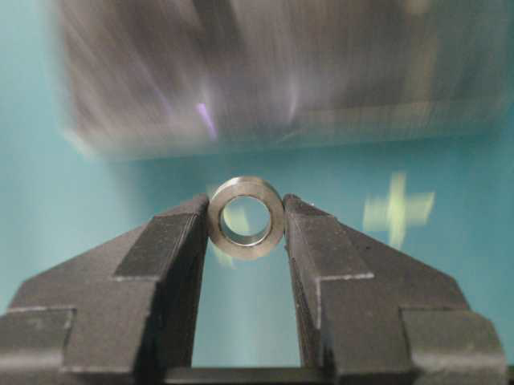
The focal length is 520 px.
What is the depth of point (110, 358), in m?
0.069
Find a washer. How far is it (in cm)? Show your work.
Position in the image: (246, 248)
Endpoints: (246, 176), (246, 259)
Size in pixels = 259 - 176 = 83 px
Real size: about 2.6 cm
Depth = focal length * real size / size in pixels = 520 * 2.6 / 83 = 16.3 cm
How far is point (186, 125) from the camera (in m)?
0.190
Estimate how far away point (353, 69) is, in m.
0.187
